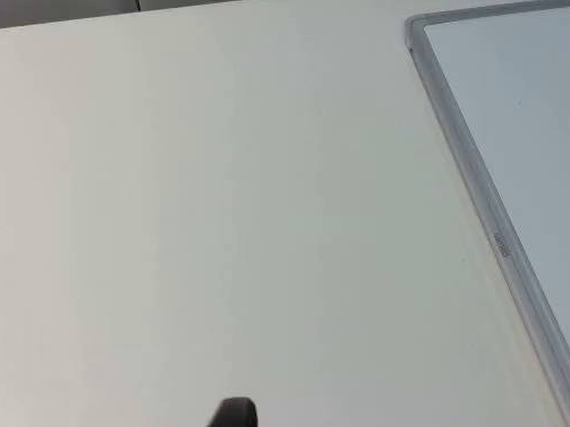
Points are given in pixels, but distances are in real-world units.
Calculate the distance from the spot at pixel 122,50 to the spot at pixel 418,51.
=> That's roughly 286 mm.
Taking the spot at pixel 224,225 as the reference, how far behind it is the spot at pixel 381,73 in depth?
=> The spot at pixel 381,73 is 115 mm farther back.
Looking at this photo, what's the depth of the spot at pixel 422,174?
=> 547 mm.
